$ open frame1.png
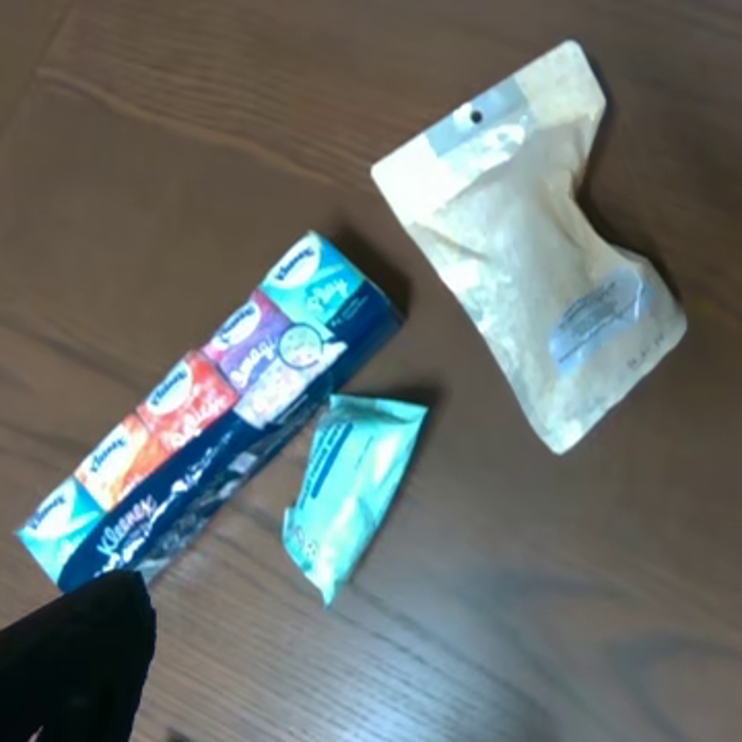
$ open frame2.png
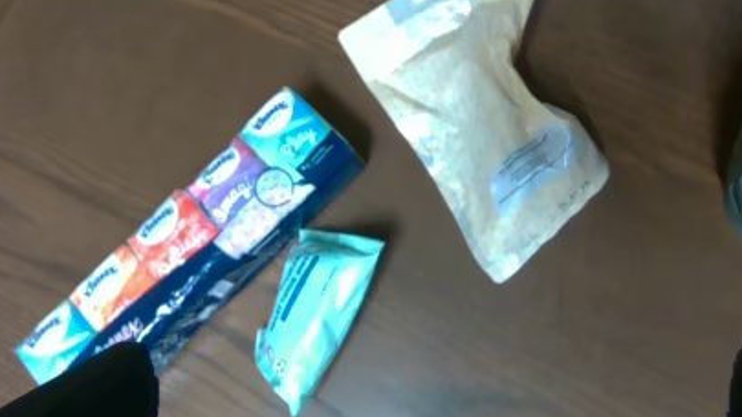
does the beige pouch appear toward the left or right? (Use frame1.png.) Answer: right
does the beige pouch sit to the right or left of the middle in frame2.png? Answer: right
